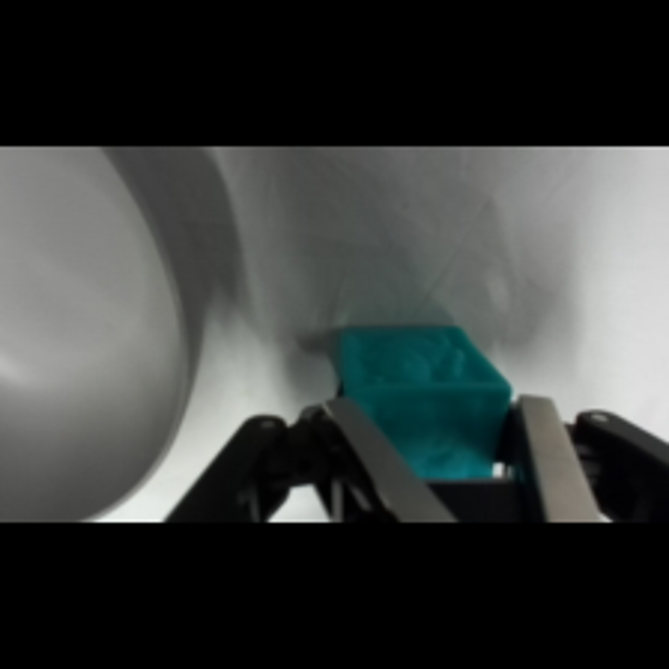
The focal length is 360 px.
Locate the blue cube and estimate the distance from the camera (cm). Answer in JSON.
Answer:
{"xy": [422, 374], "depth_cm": 12.3}

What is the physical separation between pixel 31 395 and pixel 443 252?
0.635ft

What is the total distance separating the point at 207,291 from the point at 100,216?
0.048 metres

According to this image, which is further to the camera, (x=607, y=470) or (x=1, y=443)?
(x=1, y=443)

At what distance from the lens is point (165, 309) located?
0.153 m

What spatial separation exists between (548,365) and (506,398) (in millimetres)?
64

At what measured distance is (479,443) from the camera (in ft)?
0.393

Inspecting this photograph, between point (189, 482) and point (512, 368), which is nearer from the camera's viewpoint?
point (512, 368)

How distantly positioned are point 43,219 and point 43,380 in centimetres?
7.3

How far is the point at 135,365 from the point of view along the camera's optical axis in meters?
0.162

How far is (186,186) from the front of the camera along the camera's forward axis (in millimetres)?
138

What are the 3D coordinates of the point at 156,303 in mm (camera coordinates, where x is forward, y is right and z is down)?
(153, -76, -15)

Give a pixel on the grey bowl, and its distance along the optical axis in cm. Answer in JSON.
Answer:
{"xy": [91, 350], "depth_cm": 16.3}

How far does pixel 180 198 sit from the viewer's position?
0.458ft

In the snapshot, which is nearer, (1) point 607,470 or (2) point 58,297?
(1) point 607,470

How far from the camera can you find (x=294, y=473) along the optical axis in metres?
0.104

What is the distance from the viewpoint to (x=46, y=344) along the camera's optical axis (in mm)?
162

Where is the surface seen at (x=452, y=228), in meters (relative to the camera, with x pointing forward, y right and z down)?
(0.142, 0.046, -0.044)

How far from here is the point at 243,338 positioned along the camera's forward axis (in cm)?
16.2
